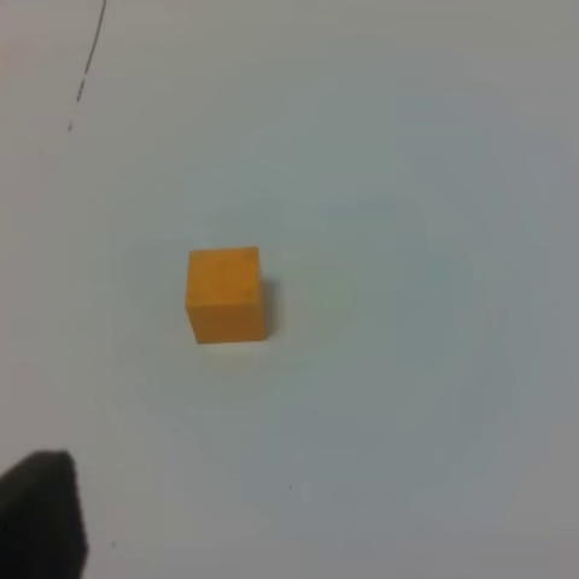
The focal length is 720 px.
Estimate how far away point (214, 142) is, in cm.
51.5
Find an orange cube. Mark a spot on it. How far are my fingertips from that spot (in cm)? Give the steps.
Where the fingertips would meet: pixel (344, 480), depth ~ 12.0 cm
Orange cube: pixel (224, 296), depth ~ 37.7 cm
Forward = object depth - fingertip depth = 37.7 - 12.0 = 25.7 cm
Right of the fingertips ~ -5.2 cm
Down from the fingertips ~ -3.0 cm
Distance = sqrt(forward**2 + right**2 + down**2) = sqrt(25.7**2 + (-5.2)**2 + (-3.0)**2) = 26.4 cm
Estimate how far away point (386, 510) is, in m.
0.345
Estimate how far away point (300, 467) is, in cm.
36.0
